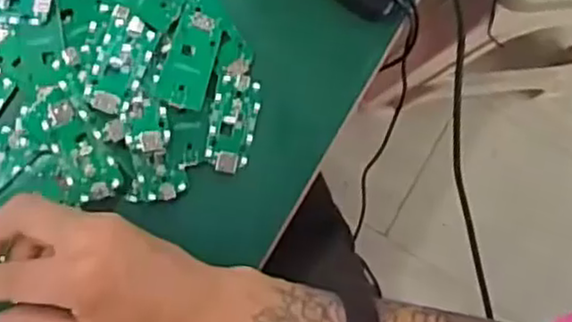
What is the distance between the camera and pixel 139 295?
352mm

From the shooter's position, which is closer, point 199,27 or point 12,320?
point 12,320

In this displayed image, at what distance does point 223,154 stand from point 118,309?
0.470 ft

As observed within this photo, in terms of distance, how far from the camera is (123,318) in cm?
34.8

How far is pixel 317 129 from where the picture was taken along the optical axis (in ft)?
1.579

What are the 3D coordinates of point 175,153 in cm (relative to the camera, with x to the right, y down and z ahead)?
(-7.2, -0.5, 44.7)

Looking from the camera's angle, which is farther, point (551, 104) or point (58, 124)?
point (551, 104)

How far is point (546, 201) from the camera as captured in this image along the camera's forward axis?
1.285 meters

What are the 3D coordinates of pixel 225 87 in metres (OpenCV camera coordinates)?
(-0.041, -0.049, 0.458)

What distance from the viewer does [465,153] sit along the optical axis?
1240 millimetres

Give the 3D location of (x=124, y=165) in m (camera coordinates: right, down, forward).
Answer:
(-0.102, 0.003, 0.434)

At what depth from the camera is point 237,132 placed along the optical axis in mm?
463

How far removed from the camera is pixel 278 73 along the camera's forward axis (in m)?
0.479

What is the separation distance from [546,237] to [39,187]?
1.064 metres

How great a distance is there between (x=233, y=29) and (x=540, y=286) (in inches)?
39.23

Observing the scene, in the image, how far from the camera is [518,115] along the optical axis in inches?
48.87

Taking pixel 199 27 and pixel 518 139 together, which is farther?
pixel 518 139

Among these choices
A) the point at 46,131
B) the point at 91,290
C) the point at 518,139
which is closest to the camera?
the point at 91,290

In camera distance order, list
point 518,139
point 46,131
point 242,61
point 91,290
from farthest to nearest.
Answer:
point 518,139, point 242,61, point 46,131, point 91,290

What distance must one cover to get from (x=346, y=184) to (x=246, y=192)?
29.72 inches

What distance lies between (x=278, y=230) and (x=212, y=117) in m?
0.088

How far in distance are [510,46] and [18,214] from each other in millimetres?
1122

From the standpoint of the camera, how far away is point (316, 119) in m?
0.482
